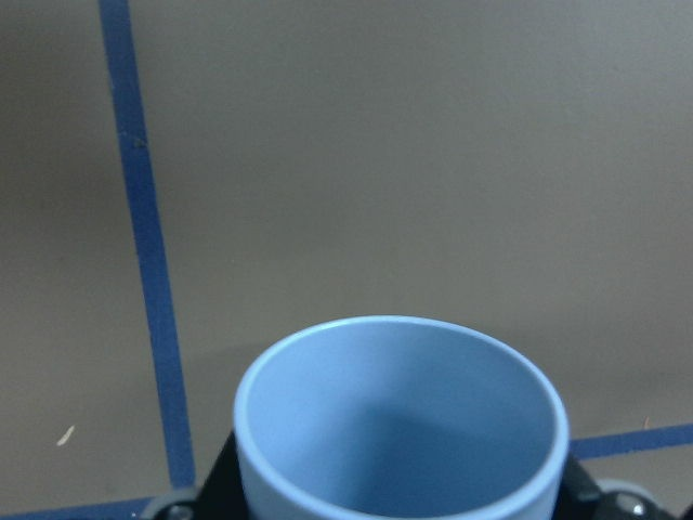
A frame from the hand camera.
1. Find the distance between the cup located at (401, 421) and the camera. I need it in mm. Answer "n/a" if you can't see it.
Around 168 millimetres.
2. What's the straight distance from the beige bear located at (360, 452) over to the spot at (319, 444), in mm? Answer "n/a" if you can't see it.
n/a
